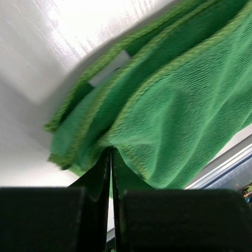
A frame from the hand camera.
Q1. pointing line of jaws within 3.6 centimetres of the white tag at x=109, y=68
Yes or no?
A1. no

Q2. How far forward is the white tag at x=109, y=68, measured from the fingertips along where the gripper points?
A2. 0.015 metres

